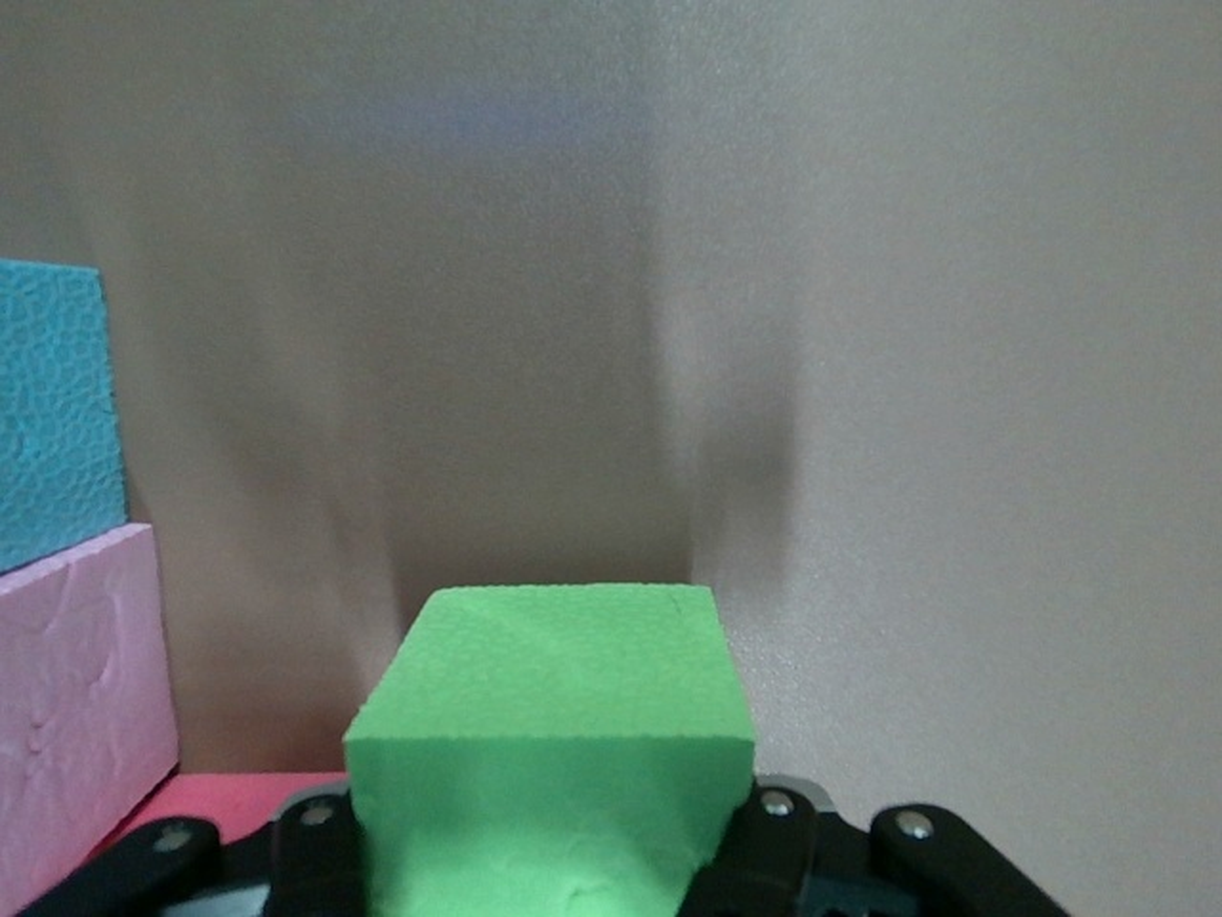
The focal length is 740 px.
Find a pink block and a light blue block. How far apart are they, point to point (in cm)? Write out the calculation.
Pink block: at (69, 707), depth ~ 15.1 cm
Light blue block: at (50, 411), depth ~ 15.2 cm
Offset in the image plane ~ 6.1 cm
Depth offset = 15.2 - 15.1 = 0.1 cm
Total distance = sqrt(offset in the image plane**2 + depth offset**2) = sqrt(6.1**2 + 0.1**2) = 6.1 cm
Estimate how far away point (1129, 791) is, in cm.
18.8
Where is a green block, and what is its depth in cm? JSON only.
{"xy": [554, 736], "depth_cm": 10.3}
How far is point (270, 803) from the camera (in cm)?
18.1
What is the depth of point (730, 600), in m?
0.179
